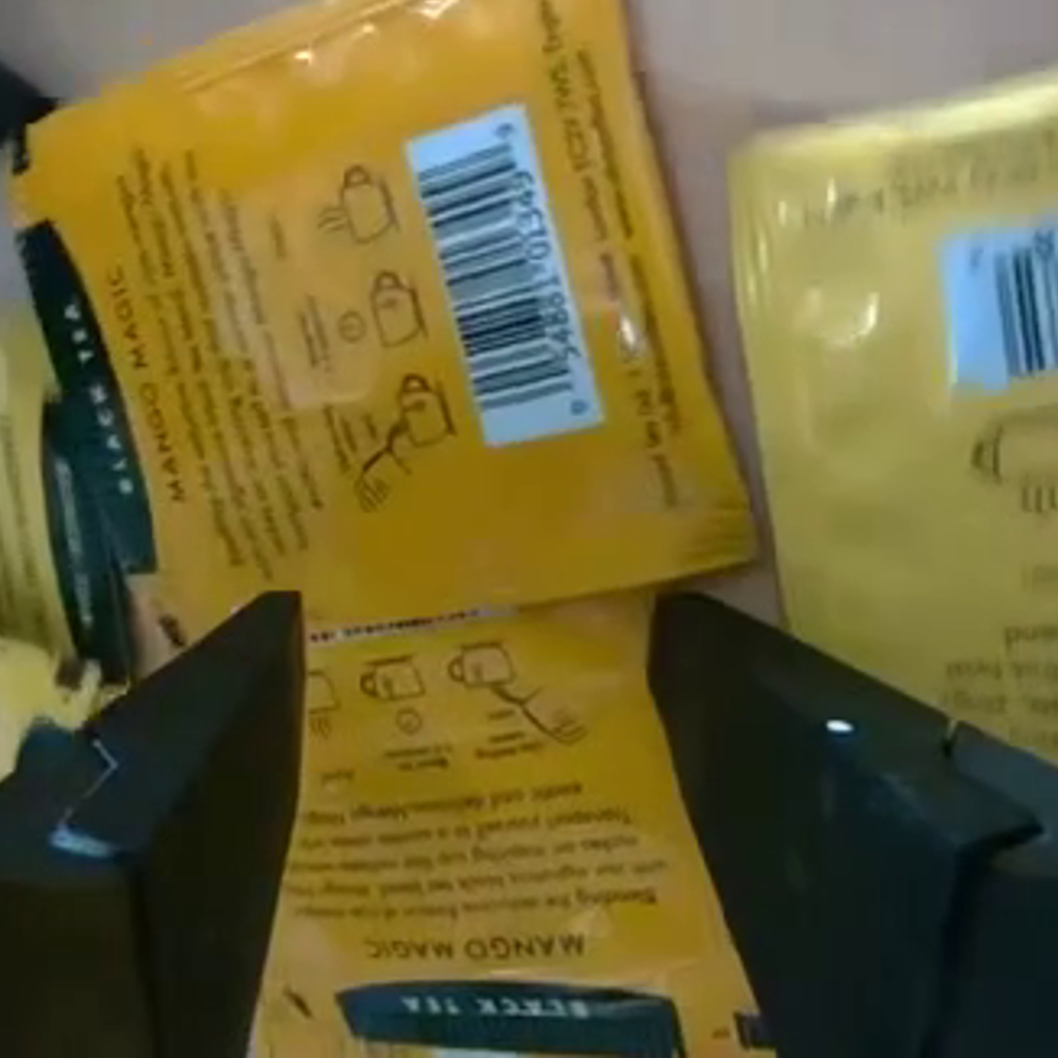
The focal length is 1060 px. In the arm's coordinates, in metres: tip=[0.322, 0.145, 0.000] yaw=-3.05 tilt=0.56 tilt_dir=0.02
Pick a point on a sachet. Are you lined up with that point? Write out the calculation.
Sachet: at (472, 832)
Spot straight below the gripper: (522, 634)
Gap right in the picture ≈ -0.004 m
Gap up in the picture ≈ -0.026 m
Picture right, in the arm's axes = (cos(yaw), sin(yaw)) = (cos(-3.05), sin(-3.05)) = (-0.996, -0.091)
Picture up, in the arm's axes = (-sin(yaw), cos(yaw)) = (0.091, -0.996)
Move = gap right × picture right + gap up × picture up = -0.004 × (-0.996, -0.091) + (-0.026) × (0.091, -0.996) = (0.002, 0.026) m
New position = tip + move = (0.322, 0.145) + (0.002, 0.026) = (0.324, 0.171) m
Length of the move = √(0.002² + 0.026²) = 0.026 m
Lined up (within 0.02 m)? 0.026 ≥ 0.02, so no
